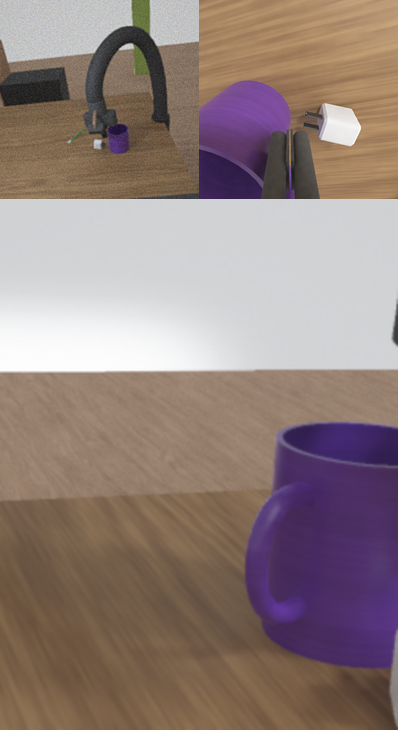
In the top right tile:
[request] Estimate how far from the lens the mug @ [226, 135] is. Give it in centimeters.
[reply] 8.2 cm.
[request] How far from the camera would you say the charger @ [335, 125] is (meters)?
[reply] 0.133 m.
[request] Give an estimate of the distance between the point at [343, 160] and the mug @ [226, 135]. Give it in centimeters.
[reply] 15.8 cm.
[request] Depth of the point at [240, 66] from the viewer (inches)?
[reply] 6.0 in.
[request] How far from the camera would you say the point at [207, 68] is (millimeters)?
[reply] 155 mm.
